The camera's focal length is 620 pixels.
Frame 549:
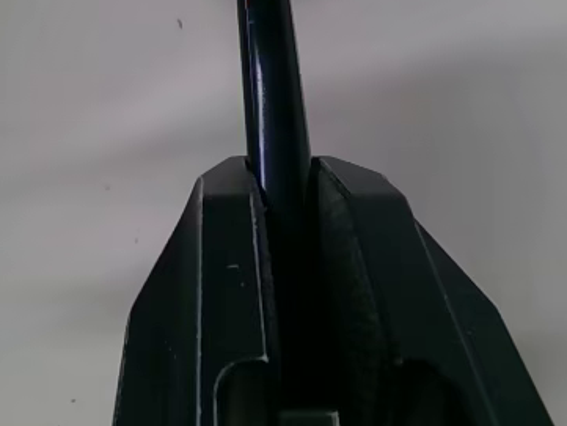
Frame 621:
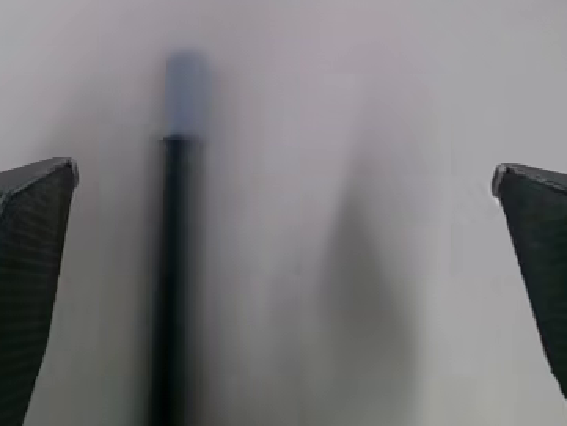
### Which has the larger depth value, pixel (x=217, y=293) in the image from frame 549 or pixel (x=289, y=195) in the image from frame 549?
pixel (x=289, y=195) in the image from frame 549

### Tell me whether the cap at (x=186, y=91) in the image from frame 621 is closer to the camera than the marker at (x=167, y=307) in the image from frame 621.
no

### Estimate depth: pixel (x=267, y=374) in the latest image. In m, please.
0.125

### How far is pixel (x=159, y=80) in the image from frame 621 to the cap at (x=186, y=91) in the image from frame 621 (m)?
0.007

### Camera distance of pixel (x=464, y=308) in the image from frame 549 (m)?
0.066

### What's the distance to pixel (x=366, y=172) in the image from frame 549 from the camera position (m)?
0.086

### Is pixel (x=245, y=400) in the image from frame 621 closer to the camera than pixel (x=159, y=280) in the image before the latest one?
no

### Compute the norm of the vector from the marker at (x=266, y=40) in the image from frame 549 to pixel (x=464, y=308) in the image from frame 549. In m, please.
0.052

